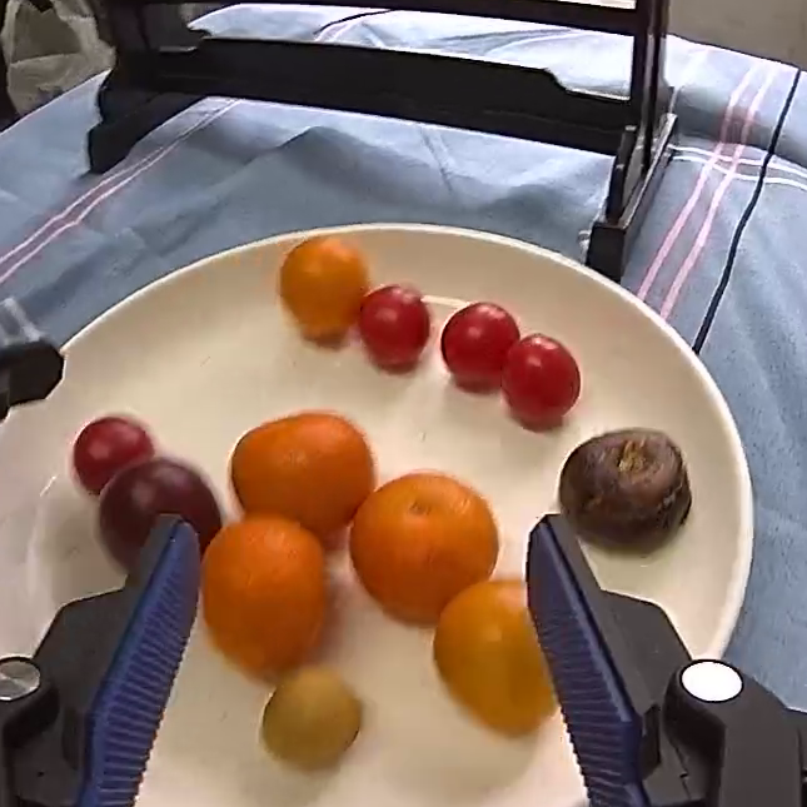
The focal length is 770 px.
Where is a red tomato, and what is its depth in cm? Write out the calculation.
Position in the image: (474, 340)
Edge pixels: (459, 385), (493, 304)
Apparent size = sqrt((493 - 459)^2 + (385 - 304)^2) = 88 px
Physical size: about 3.2 cm
Distance = focal length * physical size / apparent size = 770 * 3.2 / 88 = 28.0 cm
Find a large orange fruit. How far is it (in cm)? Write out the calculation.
Position in the image: (426, 538)
Edge pixels: (365, 589), (477, 494)
Apparent size = sqrt((477 - 365)^2 + (589 - 494)^2) = 147 px
Physical size: about 4.1 cm
Distance = focal length * physical size / apparent size = 770 * 4.1 / 147 = 21.5 cm
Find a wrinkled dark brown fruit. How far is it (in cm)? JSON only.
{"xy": [621, 493], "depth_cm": 21.9}
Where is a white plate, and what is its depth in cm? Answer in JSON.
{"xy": [204, 352], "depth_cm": 31.5}
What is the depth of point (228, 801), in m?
0.18
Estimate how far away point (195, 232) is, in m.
0.40
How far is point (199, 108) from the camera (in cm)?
54.1
